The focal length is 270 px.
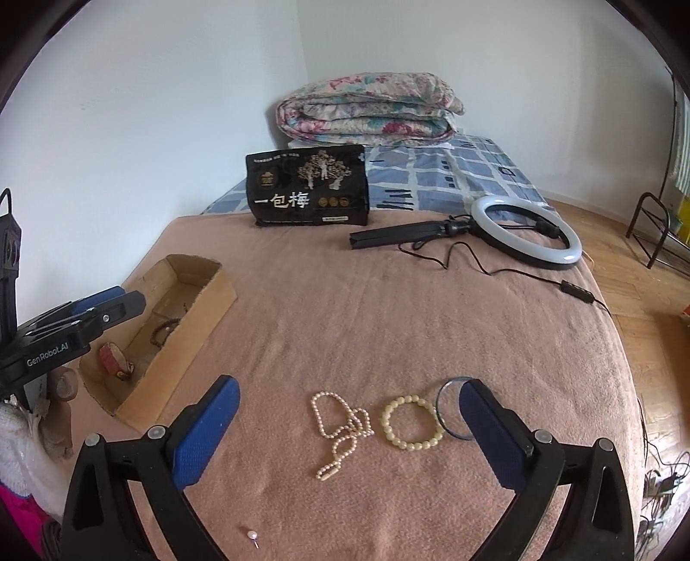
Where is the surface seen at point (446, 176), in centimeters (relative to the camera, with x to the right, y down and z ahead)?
(29.7, -36.7, 68.7)

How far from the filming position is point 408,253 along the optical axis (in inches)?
16.42

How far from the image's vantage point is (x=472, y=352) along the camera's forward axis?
0.914ft

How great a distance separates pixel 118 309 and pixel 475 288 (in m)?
0.408

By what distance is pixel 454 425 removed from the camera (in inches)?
8.85

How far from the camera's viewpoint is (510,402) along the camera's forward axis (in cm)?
22.8

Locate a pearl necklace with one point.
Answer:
(341, 425)

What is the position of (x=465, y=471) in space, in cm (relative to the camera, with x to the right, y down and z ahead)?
(11.0, 15.9, 19.1)

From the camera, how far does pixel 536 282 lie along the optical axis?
1.126 ft

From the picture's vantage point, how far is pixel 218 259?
464 mm

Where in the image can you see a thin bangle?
(449, 406)

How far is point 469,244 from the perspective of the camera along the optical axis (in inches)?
16.62

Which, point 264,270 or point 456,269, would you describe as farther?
point 264,270

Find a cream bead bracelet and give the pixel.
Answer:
(412, 423)

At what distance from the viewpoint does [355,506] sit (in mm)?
183

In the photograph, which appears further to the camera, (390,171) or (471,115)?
(471,115)

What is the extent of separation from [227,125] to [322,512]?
103.3cm

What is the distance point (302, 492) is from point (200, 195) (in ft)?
2.664

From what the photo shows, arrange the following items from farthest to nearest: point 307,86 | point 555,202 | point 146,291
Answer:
point 555,202 > point 307,86 > point 146,291

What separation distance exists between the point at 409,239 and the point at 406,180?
338 mm
